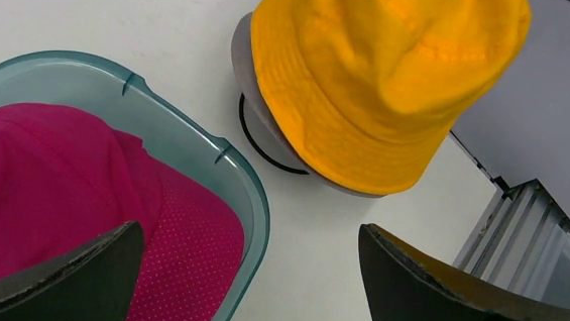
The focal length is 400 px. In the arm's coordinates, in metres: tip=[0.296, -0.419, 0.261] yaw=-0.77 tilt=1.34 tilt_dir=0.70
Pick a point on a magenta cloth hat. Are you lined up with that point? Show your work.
Magenta cloth hat: pixel (41, 179)
Spot straight below the gripper: (180, 291)
Error right in the picture ~ -0.096 m
Error up in the picture ~ 0.056 m
Picture right, in the arm's axes = (cos(yaw), sin(yaw)) = (cos(-0.77), sin(-0.77)) = (0.718, -0.696)
Picture up, in the arm's axes = (-sin(yaw), cos(yaw)) = (0.696, 0.718)
Move = error right * picture right + error up * picture up = -0.096 * (0.718, -0.696) + 0.056 * (0.696, 0.718) = (-0.030, 0.107) m
Target = tip + move = (0.296, -0.419) + (-0.030, 0.107) = (0.266, -0.312) m
Distance to move = sqrt((-0.030)**2 + 0.107**2) = 0.111 m
Lined up (within 0.02 m)? 0.111 >= 0.02, so no
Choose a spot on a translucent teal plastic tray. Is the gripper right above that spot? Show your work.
Translucent teal plastic tray: pixel (89, 83)
Spot straight below the gripper: (180, 291)
Error right in the picture ~ -0.089 m
Error up in the picture ~ 0.159 m
Picture right, in the arm's axes = (cos(yaw), sin(yaw)) = (cos(-0.77), sin(-0.77)) = (0.718, -0.696)
Picture up, in the arm's axes = (-sin(yaw), cos(yaw)) = (0.696, 0.718)
Move = error right * picture right + error up * picture up = -0.089 * (0.718, -0.696) + 0.159 * (0.696, 0.718) = (0.047, 0.176) m
Target = tip + move = (0.296, -0.419) + (0.047, 0.176) = (0.343, -0.243) m
Distance to move = sqrt(0.047**2 + 0.176**2) = 0.182 m
Lined up (within 0.02 m)? 0.182 >= 0.02, so no
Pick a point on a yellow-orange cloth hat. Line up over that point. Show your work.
Yellow-orange cloth hat: pixel (382, 33)
Spot straight below the gripper: (180, 291)
Error right in the picture ~ 0.083 m
Error up in the picture ~ 0.136 m
Picture right, in the arm's axes = (cos(yaw), sin(yaw)) = (cos(-0.77), sin(-0.77)) = (0.718, -0.696)
Picture up, in the arm's axes = (-sin(yaw), cos(yaw)) = (0.696, 0.718)
Move = error right * picture right + error up * picture up = 0.083 * (0.718, -0.696) + 0.136 * (0.696, 0.718) = (0.154, 0.040) m
Target = tip + move = (0.296, -0.419) + (0.154, 0.040) = (0.450, -0.379) m
Distance to move = sqrt(0.154**2 + 0.040**2) = 0.159 m
Lined up already (within 0.02 m)? 0.159 >= 0.02, so no
